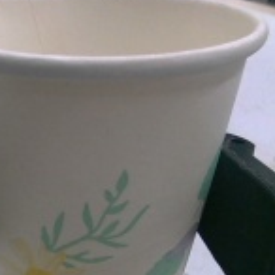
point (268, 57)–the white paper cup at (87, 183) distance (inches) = 16
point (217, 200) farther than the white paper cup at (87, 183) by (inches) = 1
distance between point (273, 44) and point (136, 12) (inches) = 16
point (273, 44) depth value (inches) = 19
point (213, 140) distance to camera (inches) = 3
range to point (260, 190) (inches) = 3
